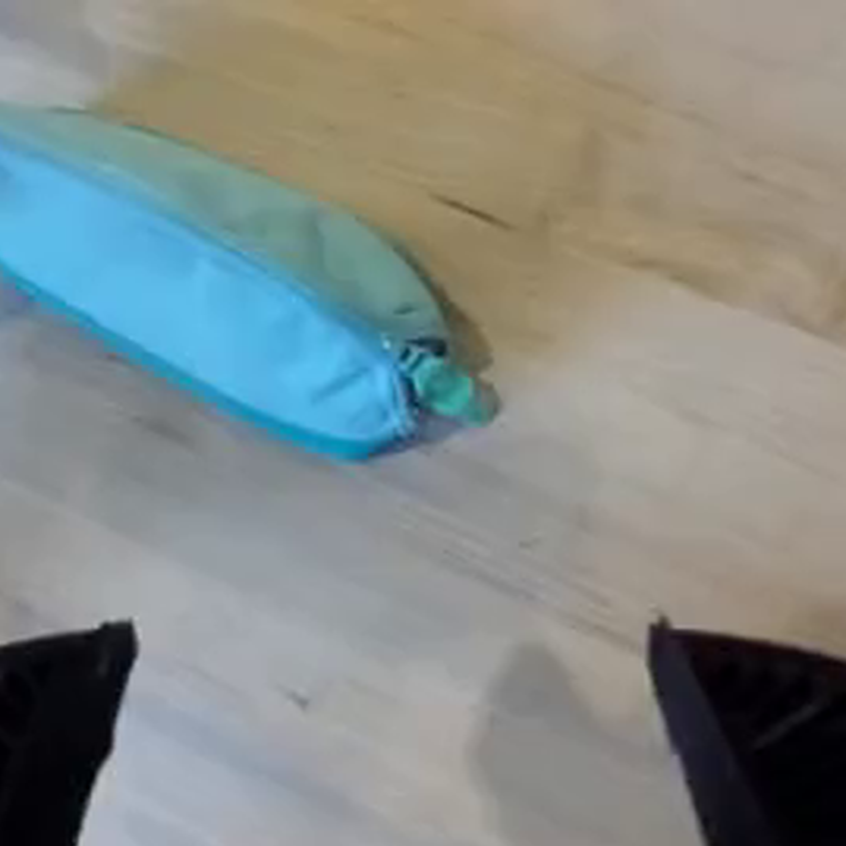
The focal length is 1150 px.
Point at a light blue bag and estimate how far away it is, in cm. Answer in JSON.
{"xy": [218, 272], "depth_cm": 40.5}
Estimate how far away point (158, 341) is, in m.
0.453
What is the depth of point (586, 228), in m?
0.456
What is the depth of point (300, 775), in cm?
47.2
